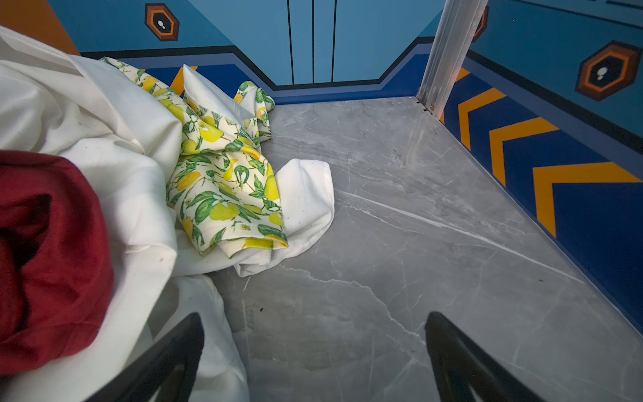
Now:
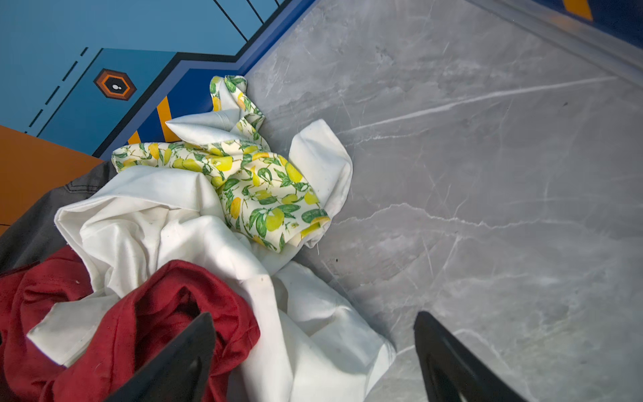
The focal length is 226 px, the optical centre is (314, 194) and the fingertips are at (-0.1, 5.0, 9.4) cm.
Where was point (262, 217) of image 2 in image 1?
[213, 201]
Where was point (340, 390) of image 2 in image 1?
out of view
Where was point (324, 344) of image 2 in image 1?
out of view
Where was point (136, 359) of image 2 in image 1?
out of view
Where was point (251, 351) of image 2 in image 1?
[53, 363]
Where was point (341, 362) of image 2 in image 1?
out of view
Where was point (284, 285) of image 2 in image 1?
[178, 298]
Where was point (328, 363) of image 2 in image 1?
out of view
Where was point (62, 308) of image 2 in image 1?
out of view
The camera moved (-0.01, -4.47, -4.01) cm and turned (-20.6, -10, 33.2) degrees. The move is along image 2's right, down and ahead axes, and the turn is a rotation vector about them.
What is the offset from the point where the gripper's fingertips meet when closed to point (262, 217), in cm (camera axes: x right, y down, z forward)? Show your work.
Match in image 1: (213, 201)
Lens distortion: small
Corrected for the turn = (213, 201) rotated by (20.6, 10, -33.2) degrees = (251, 166)
Disparity in y = 166 - 217 = -51 px
Pixels from centre = 166 - 194 = -28 px
Depth = (focal length × move down - pixels from centre × move ahead) / disparity = (226 × (-4.47) - (-28) × (-4.01)) / (-51) = (-1010.22 - 112.28) / (-51) = -1122.5 / (-51) = 22.0 cm
Right of the camera ≈ -5.0 cm
Down from the camera ≈ 2.1 cm
From the fingertips = (right, down, depth) - fingertips = (-5.0, 2.1, 22.0) - (-0.1, 5.0, 9.4) = (-4.9, -2.9, 12.6) cm
If I closed now, would that point be between the fingertips? no
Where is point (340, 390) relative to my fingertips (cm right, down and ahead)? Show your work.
Match in image 1: out of view, so can't triangulate
Depth by eye ≈ 17.2 cm
Right of the camera ≈ 2.1 cm
Down from the camera ≈ 14.0 cm
From the fingertips = (right, down, depth) - fingertips = (2.1, 14.0, 17.2) - (-0.1, 5.0, 9.4) = (2.2, 9.0, 7.8) cm
If I closed now, would that point be between the fingertips? no
